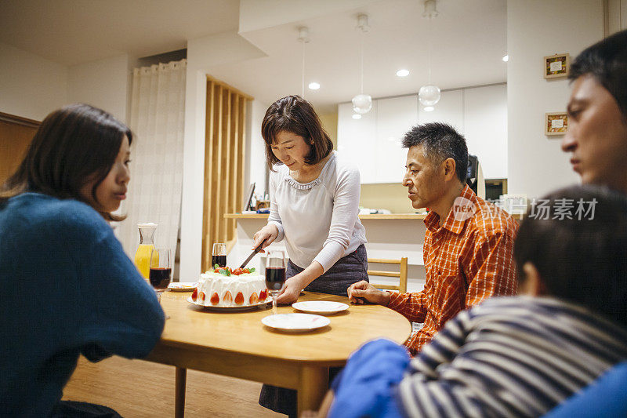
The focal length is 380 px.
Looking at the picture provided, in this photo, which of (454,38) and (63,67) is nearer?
(454,38)

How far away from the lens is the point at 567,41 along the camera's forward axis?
277 centimetres

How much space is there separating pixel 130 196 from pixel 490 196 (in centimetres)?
447

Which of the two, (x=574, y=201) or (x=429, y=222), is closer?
(x=574, y=201)

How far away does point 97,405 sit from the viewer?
103cm

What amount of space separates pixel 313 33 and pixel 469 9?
4.55 feet

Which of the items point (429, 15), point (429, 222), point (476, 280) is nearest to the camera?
point (476, 280)

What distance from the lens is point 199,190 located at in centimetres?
459

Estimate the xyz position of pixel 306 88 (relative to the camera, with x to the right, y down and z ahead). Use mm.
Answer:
(-91, -1643, 5207)

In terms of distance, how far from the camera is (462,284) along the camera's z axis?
121cm

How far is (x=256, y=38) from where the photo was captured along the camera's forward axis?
3.79 m

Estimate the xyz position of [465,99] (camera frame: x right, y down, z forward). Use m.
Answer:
(1.96, -1.40, 4.93)

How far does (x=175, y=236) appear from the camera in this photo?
4.62 m

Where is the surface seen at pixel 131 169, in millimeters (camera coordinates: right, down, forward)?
(-2407, -528, 5055)

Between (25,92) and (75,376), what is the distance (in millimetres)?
4183

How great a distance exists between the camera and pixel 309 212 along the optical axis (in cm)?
164

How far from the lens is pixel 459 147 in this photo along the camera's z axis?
131 centimetres

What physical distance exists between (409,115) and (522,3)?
2401 mm

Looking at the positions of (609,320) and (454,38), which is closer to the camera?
(609,320)

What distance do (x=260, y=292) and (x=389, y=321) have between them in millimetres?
419

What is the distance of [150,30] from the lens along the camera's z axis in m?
4.38

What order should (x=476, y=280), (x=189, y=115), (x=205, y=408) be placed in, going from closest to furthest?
1. (x=476, y=280)
2. (x=205, y=408)
3. (x=189, y=115)

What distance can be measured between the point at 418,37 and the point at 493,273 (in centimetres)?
323
